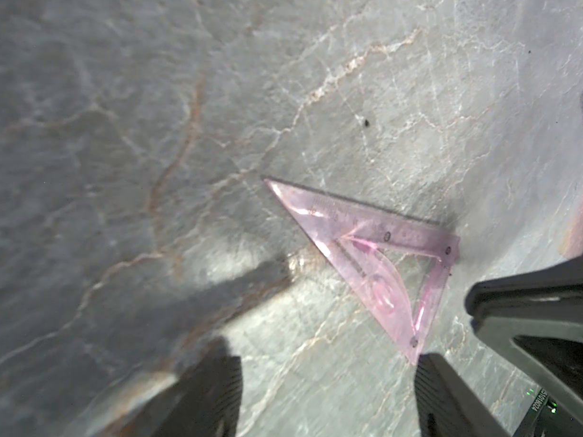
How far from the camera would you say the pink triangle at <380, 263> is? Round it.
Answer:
0.13 m
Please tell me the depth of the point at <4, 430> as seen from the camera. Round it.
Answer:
0.08 m
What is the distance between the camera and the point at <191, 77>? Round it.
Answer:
0.08 m
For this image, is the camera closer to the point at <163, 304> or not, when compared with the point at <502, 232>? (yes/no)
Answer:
yes
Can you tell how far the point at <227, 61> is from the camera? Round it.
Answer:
0.08 m
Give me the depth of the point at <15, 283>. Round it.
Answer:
0.07 m
